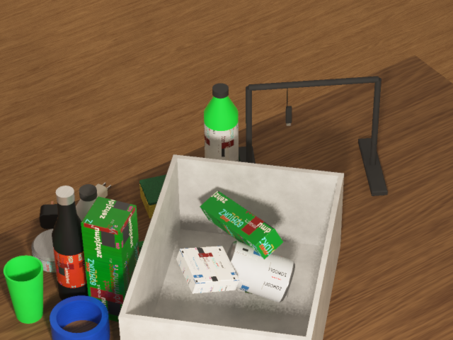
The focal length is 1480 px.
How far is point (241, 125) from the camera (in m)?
4.132
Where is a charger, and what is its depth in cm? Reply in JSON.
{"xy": [48, 215], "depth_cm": 267.2}
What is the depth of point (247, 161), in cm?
276.6
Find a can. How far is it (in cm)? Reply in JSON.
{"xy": [261, 272], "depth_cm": 243.1}
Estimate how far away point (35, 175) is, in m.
3.980
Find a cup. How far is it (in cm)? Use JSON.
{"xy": [25, 287], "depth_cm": 244.5}
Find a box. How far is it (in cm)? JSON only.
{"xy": [110, 251], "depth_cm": 240.6}
